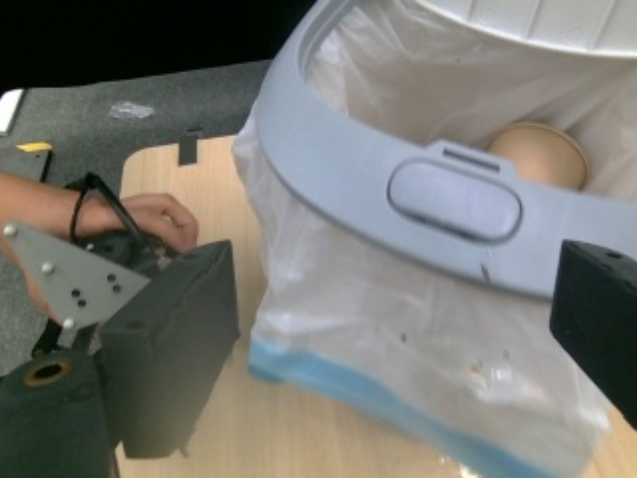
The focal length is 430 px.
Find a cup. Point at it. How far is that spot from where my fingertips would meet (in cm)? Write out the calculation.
Where the fingertips would meet: pixel (389, 263), depth: about 11.2 cm
Cup: pixel (536, 154), depth: about 28.2 cm
Forward = object depth - fingertip depth = 28.2 - 11.2 = 17.0 cm
Right of the fingertips: about 11.0 cm
Down from the fingertips: about -6.2 cm
Distance = sqrt(forward^2 + right^2 + down^2) = sqrt(17.0^2 + 11.0^2 + (-6.2)^2) = 21.2 cm
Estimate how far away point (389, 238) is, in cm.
13.1
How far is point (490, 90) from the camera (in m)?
0.278
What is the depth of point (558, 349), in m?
0.130
